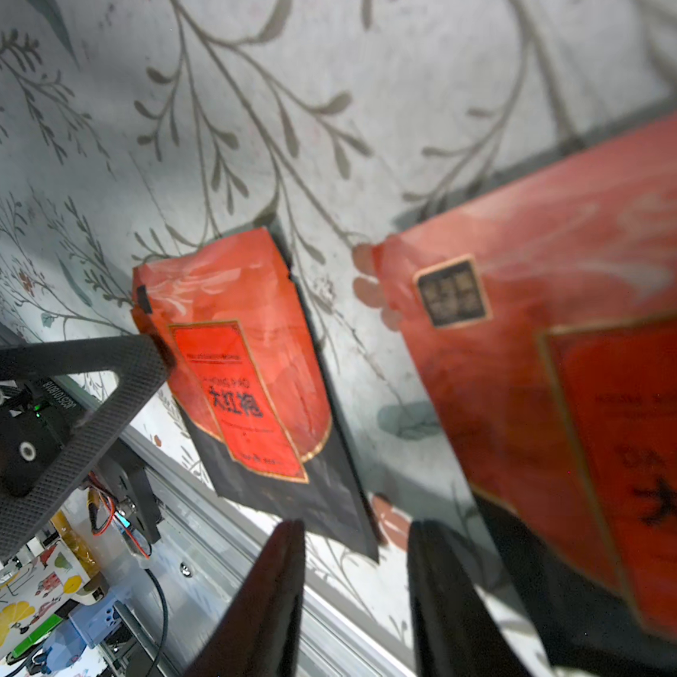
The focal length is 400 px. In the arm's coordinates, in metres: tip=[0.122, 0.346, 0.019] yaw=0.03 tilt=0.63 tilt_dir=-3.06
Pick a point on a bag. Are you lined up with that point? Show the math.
Bag: at (217, 300)
Going straight down, the gripper lands at: (385, 509)
Gap right in the image ≈ -0.052 m
Gap up in the image ≈ 0.043 m
Image right, in the arm's axes = (cos(yaw), sin(yaw)) = (cos(0.03), sin(0.03)) = (1.000, 0.030)
Image up, in the arm's axes = (-sin(yaw), cos(yaw)) = (-0.030, 1.000)
Move = gap right * image right + gap up * image up = -0.052 * (1.000, 0.030) + 0.043 * (-0.030, 1.000) = (-0.053, 0.041) m
Goal = tip + move = (0.122, 0.346) + (-0.053, 0.041) = (0.069, 0.387) m
Distance to move = sqrt((-0.053)^2 + 0.041^2) = 0.067 m
Lined up (within 0.02 m)? 0.067 >= 0.02, so no
